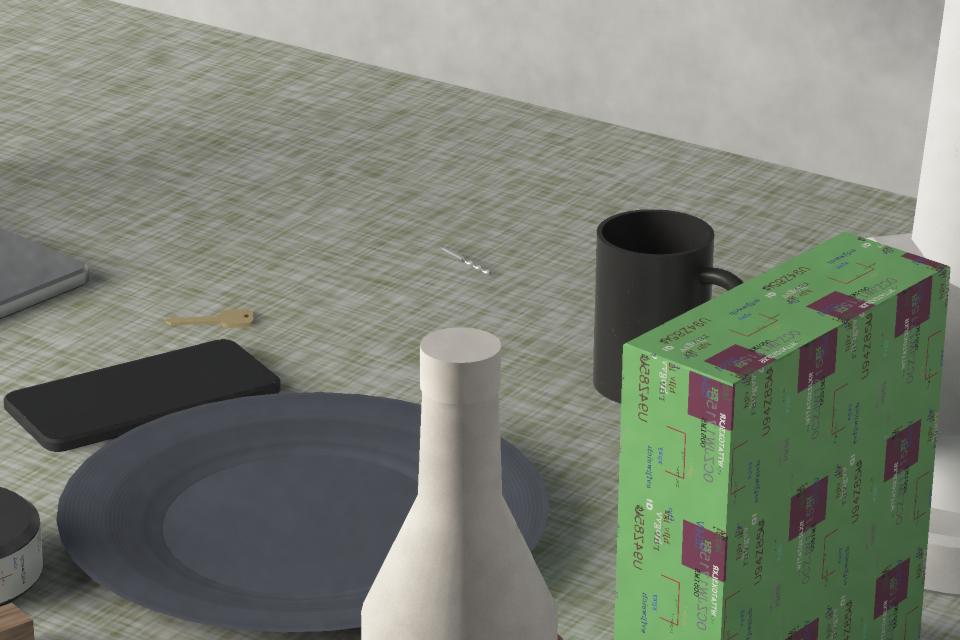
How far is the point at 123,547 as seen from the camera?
1516 millimetres

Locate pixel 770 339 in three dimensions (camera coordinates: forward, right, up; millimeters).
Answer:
(1264, 126, -8)

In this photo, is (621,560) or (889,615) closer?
(621,560)

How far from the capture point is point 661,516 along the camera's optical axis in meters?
1.278

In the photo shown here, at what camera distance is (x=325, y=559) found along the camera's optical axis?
1520 mm

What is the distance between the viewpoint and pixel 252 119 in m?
2.094

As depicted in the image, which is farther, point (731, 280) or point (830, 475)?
point (731, 280)

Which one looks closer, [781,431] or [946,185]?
[781,431]

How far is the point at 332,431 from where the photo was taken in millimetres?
1637

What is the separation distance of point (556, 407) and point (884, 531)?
35.9 cm

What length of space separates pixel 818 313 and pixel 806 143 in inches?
28.75

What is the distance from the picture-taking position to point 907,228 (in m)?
1.924

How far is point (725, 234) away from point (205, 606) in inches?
22.82

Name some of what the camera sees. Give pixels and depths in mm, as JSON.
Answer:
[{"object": "key", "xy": [224, 318], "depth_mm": 1786}, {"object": "phone", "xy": [136, 393], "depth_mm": 1682}]

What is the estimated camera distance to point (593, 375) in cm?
171.2

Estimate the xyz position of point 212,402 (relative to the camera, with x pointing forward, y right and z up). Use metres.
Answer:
(1.675, -0.154, -0.048)

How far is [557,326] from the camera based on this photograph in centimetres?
178.6

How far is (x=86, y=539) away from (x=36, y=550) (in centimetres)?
3.4
